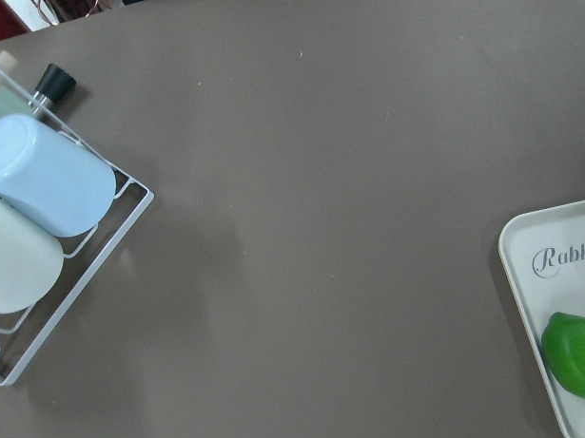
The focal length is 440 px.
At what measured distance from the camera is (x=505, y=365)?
15.49 inches

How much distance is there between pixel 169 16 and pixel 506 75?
0.392 m

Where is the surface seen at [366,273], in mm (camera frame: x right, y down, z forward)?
(72, 52, 426)

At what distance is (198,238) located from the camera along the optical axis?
0.449 metres

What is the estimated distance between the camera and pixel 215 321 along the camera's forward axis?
42.3 centimetres

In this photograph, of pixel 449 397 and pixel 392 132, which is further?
pixel 392 132

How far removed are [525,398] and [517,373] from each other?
21mm

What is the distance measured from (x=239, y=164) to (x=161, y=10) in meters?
0.228

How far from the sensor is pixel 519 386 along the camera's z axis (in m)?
0.387

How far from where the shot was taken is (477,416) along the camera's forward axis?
383 millimetres

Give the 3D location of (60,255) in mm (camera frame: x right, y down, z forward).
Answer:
(-194, 30, 372)

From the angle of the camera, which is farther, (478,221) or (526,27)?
(526,27)

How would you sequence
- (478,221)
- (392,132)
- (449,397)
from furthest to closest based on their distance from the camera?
(392,132) > (478,221) > (449,397)

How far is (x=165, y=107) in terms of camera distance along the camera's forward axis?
1.627 feet

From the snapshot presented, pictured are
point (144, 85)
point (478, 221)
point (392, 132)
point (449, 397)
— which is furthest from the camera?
point (144, 85)

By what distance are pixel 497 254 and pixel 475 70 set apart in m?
0.205

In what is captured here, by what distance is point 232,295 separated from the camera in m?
0.429

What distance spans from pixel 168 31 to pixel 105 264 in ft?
0.925

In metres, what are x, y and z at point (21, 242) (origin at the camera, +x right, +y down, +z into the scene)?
(-0.204, 0.018, 0.334)

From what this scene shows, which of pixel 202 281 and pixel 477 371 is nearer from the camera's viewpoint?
pixel 477 371

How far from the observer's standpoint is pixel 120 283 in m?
0.441

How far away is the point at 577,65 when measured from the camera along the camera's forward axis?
47.6cm

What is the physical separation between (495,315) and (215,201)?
293 mm
